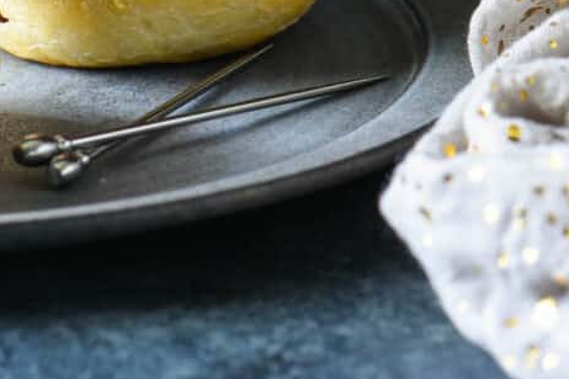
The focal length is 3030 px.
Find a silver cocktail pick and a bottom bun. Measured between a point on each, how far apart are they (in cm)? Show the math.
Silver cocktail pick: at (168, 123), depth ~ 56.2 cm
Bottom bun: at (174, 3), depth ~ 59.9 cm
Offset across the image ~ 2.0 cm
Depth offset = 59.9 - 56.2 = 3.7 cm
Total distance = sqrt(offset across the image**2 + depth offset**2) = sqrt(2.0**2 + 3.7**2) = 4.2 cm
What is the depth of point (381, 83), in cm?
59.2
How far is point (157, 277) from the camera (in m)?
0.521
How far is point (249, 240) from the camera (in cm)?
53.3
